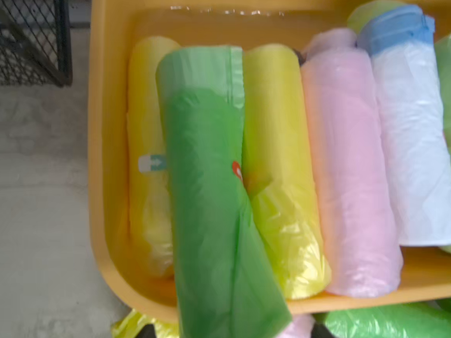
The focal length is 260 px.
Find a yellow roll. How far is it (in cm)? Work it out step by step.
Position in the image: (277, 164)
Endpoints: (260, 47), (298, 298)
Size in pixels = √((298 - 260)² + (298 - 47)²) = 254 px
Physical size ≈ 12.8 cm
Depth = focal length · physical size / size in pixels = 260 · 12.8 / 254 = 13.1 cm
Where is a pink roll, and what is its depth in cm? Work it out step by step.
Position in the image: (357, 219)
Endpoints: (338, 47), (366, 297)
Size in pixels = √((366 - 338)² + (297 - 47)²) = 252 px
Physical size ≈ 13.1 cm
Depth = focal length · physical size / size in pixels = 260 · 13.1 / 252 = 13.5 cm
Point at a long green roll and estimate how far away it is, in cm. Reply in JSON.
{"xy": [233, 310], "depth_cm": 10.8}
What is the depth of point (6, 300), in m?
0.19
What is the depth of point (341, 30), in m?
0.19
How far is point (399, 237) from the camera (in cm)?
16.0
